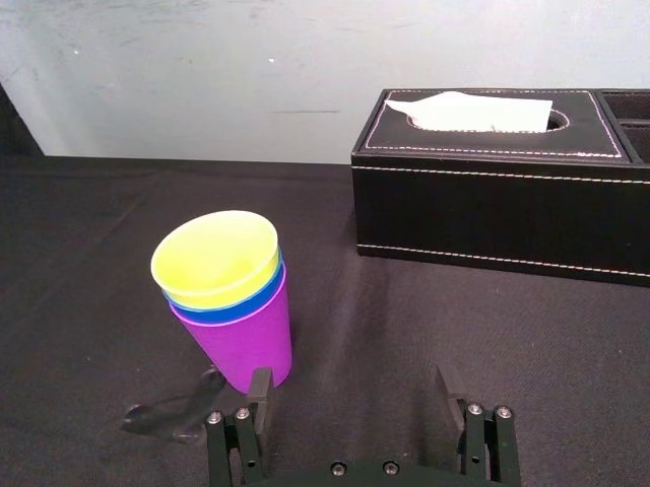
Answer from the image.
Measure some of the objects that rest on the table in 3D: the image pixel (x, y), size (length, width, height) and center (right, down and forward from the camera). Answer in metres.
- purple cup: [261, 338], [0.058, 0.018, 0.078], [-0.039, 0.064, 0.227] m

